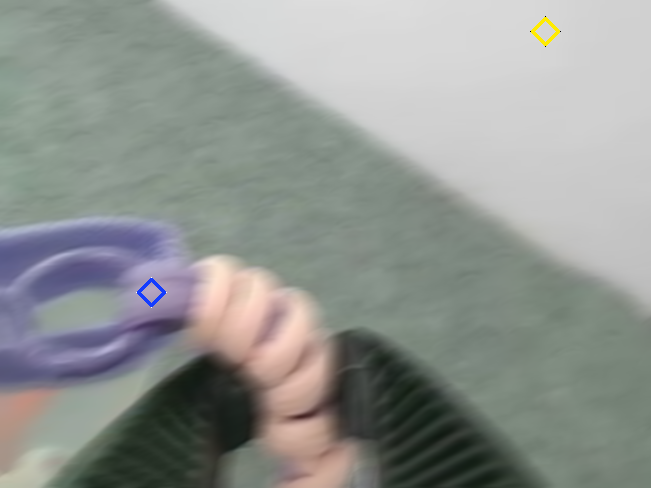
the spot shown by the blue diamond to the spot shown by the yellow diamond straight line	14 in
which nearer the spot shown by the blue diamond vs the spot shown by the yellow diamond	the spot shown by the blue diamond
